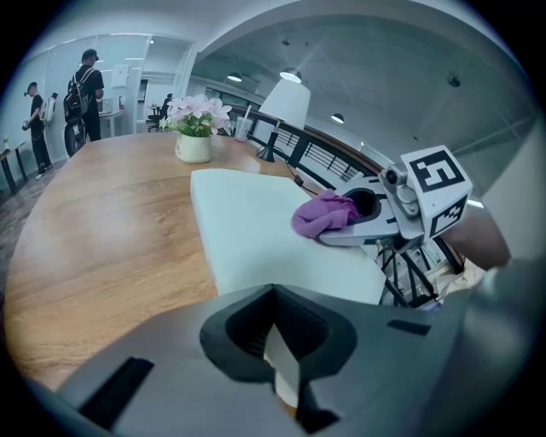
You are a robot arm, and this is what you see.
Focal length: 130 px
Need to know how long the cloth seen at (x=327, y=212) is before moving on. Use mm. Answer in JSON.
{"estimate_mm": 86}
In this image, is the cloth seen at (x=327, y=212) narrower than 20 mm? Answer in JSON.
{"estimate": false}
Taking depth into account, what's the distance between the lamp seen at (x=287, y=103) and the cloth seen at (x=327, y=212), in mm? Answer in JSON.
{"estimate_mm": 520}
Looking at this photo, what's the depth of the cloth seen at (x=327, y=212), in mm? Answer in JSON.
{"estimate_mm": 156}
